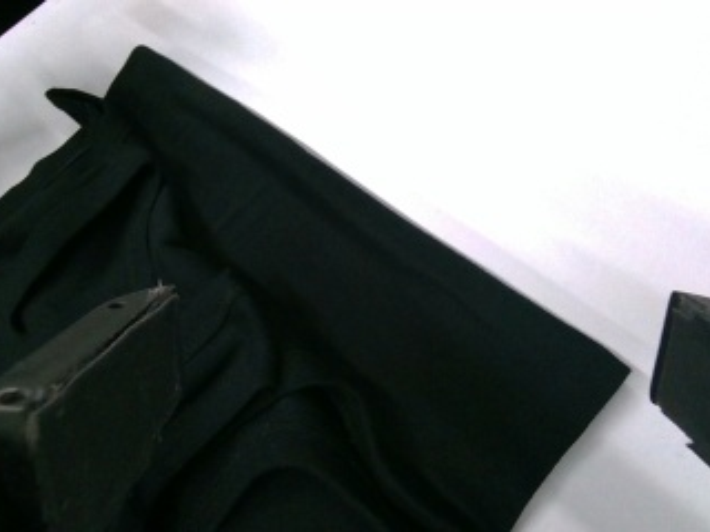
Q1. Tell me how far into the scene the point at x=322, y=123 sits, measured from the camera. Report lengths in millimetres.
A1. 268 mm

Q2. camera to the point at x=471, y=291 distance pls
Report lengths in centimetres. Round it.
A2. 19 cm

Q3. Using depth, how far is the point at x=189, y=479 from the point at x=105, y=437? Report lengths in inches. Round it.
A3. 6 in

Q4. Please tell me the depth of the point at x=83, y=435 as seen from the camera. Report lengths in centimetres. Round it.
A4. 6 cm

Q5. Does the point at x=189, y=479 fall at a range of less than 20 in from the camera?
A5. yep

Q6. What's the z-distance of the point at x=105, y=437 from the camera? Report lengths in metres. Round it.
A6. 0.07 m

